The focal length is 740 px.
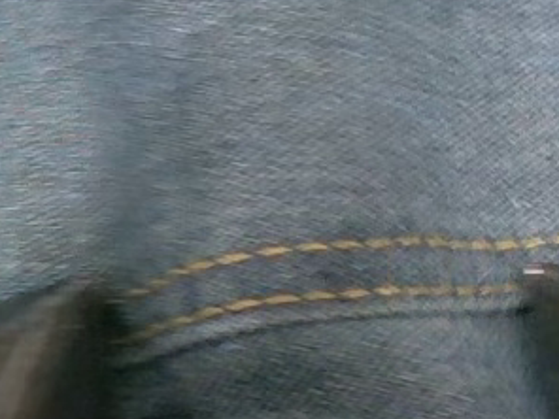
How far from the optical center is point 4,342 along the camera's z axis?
74 mm

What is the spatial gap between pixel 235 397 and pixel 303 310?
0.01 meters

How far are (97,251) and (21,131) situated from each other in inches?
0.86

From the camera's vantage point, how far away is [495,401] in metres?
0.09

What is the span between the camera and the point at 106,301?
9.2cm

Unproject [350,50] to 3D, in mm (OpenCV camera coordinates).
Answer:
(10, -23, 107)

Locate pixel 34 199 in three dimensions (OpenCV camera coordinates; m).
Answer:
(-0.033, -0.001, 0.100)

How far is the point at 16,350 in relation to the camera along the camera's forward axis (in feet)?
0.24

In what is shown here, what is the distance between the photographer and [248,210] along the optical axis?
0.10 metres

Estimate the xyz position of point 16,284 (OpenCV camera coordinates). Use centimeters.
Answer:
(-3.4, 1.0, 9.6)

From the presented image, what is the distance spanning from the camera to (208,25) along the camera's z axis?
10.8 centimetres

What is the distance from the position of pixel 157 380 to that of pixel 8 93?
4.8 centimetres

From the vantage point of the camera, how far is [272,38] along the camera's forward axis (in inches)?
4.19

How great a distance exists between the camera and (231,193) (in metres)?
0.10

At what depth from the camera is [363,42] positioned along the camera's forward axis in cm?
10.9

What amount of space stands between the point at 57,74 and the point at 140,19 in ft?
0.05

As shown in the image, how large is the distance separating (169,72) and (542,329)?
6.1 centimetres

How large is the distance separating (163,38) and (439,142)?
0.139ft
